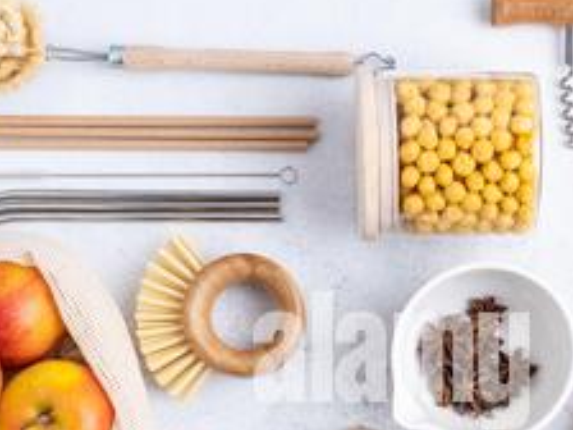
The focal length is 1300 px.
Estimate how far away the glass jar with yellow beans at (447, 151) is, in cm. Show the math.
Edges: (355, 151), (541, 151)
True size across the view ≈ 14.9 cm
Size in pixels = 541 − 355 = 186 px
Depth = focal length × true size / size in pixels = 1300 × 14.9 / 186 = 104.1 cm
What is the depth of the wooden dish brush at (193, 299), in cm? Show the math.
Edges: (133, 316), (305, 316)
True size across the view ≈ 14.6 cm
Size in pixels = 305 − 133 = 172 px
Depth = focal length × true size / size in pixels = 1300 × 14.6 / 172 = 110.3 cm
